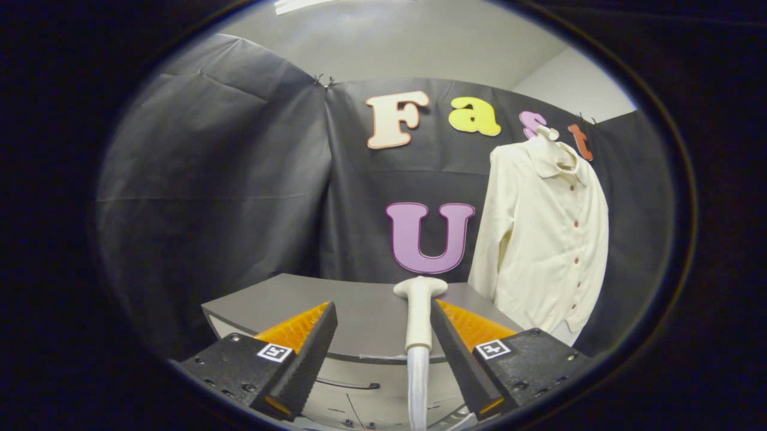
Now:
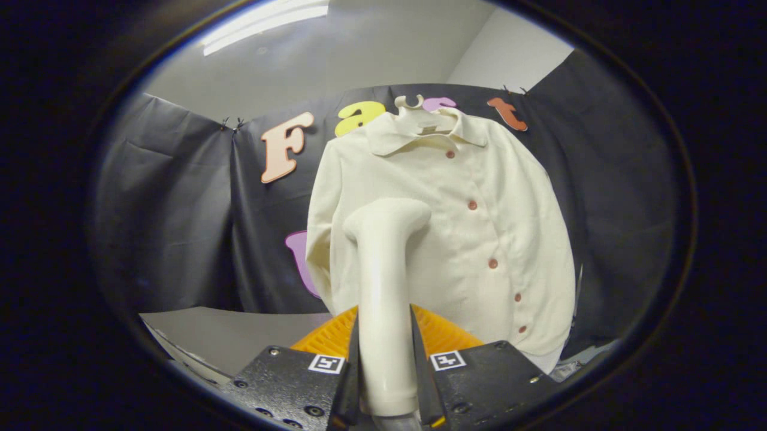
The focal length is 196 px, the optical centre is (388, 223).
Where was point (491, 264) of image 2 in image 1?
[576, 261]
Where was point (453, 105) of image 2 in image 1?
[544, 124]
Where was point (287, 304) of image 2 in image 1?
[366, 271]
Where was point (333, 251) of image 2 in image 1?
[513, 236]
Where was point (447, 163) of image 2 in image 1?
[570, 193]
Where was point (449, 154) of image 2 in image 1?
[572, 187]
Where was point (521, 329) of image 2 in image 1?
[573, 306]
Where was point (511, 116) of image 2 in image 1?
[583, 145]
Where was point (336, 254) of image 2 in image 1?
[515, 238]
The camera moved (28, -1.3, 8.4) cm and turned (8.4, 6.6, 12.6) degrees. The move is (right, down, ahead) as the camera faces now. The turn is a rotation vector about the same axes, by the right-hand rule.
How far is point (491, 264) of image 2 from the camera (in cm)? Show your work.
Match in image 1: (576, 261)
Lens distortion: too large to triangulate
Estimated depth ≈ 24.6 cm
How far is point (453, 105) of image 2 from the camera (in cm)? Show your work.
Match in image 1: (544, 124)
Lens distortion: too large to triangulate
Estimated depth ≈ 73.9 cm
